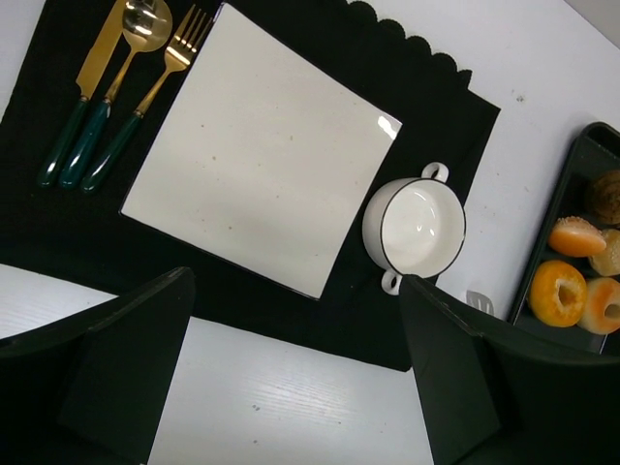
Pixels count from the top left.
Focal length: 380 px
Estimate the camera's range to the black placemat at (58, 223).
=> ~33.0 cm.
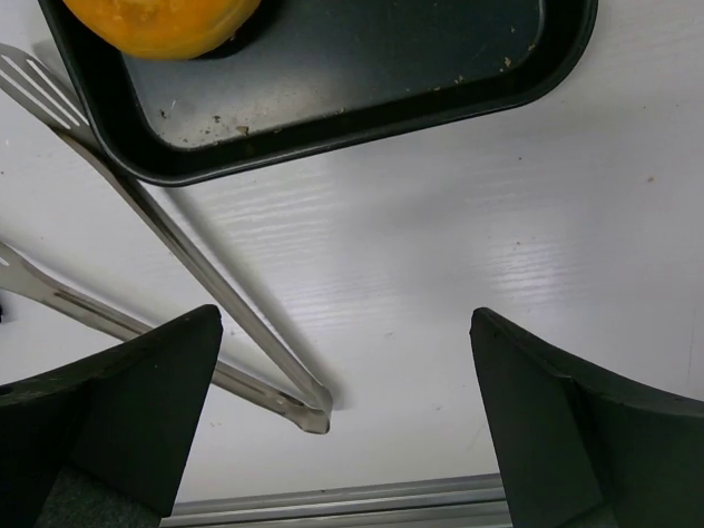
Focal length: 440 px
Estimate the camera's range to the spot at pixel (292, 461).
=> ~31.2 cm.
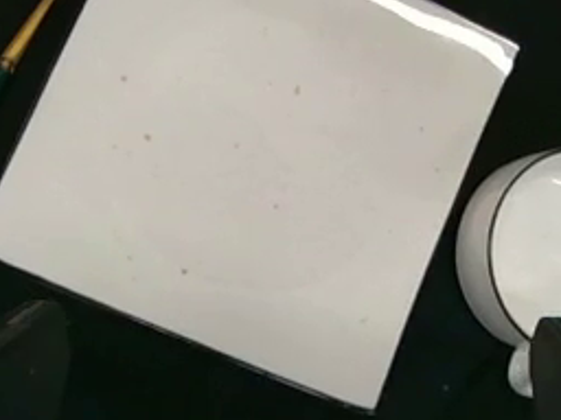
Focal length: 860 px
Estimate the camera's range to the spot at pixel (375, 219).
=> ~44.5 cm.
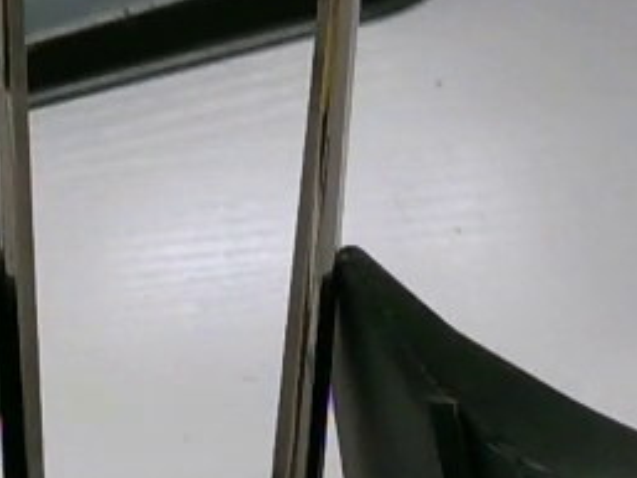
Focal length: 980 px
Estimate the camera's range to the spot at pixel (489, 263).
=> ~30.1 cm.
